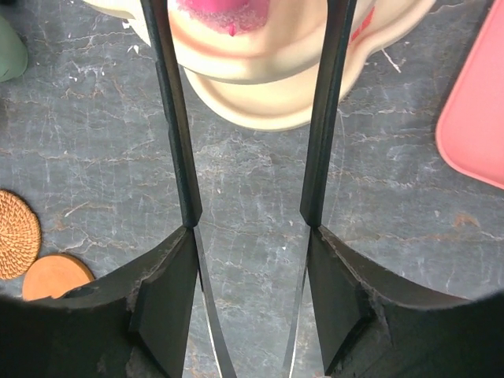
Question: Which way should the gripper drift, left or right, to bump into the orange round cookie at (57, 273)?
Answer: Left.

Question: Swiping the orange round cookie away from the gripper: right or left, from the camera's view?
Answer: Left.

